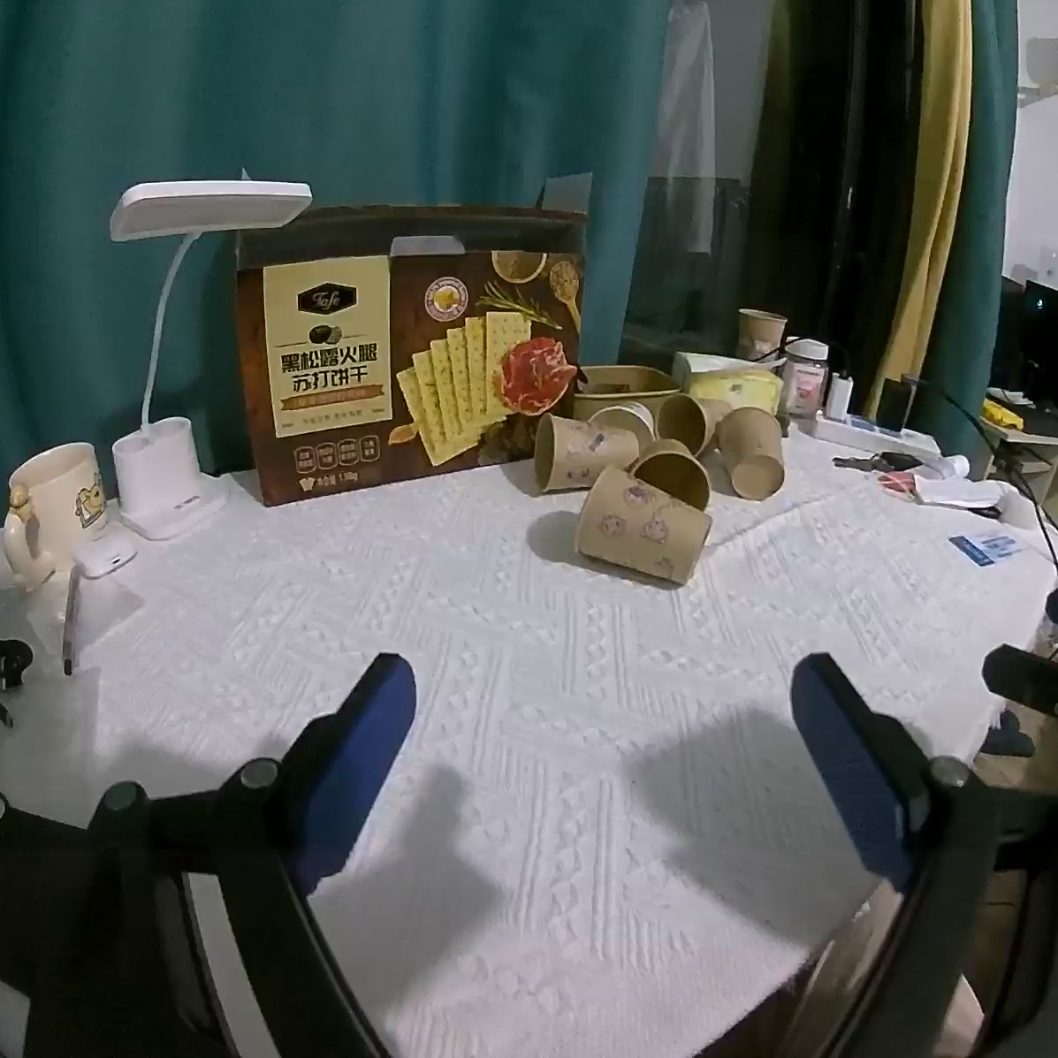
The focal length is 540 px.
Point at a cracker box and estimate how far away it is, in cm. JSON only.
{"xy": [393, 357], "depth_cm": 43.6}
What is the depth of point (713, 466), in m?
0.59
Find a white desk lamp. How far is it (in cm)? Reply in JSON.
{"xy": [163, 485], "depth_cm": 37.2}
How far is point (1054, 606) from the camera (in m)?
0.19
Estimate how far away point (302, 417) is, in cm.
41.3
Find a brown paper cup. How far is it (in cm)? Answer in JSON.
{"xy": [634, 525], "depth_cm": 37.0}
